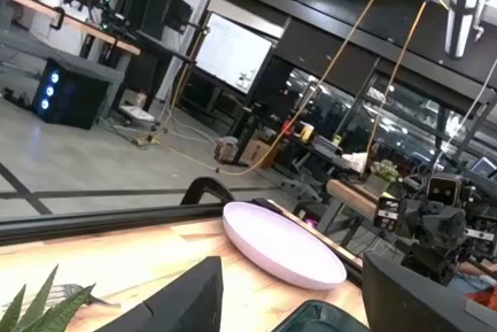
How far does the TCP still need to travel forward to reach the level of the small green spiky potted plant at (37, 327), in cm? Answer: 4 centimeters more.
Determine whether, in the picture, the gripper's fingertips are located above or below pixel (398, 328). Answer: The gripper's fingertips appear above pixel (398, 328) in the picture.
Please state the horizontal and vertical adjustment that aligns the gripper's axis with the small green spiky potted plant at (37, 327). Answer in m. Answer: Move 0.11 meters to the left and 0.05 meters down.
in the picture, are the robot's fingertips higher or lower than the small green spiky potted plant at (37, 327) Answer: In the picture, the robot's fingertips appear higher than the small green spiky potted plant at (37, 327).
